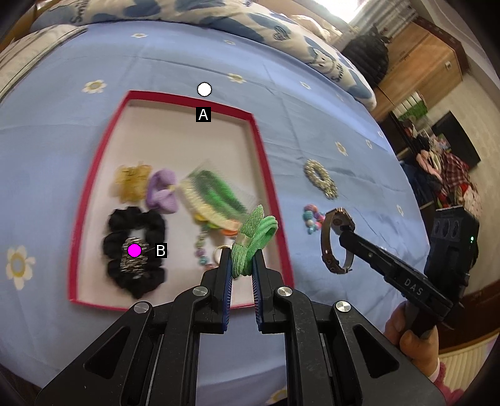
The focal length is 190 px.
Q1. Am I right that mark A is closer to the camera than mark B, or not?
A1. nope

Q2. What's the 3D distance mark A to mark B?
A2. 31.8cm

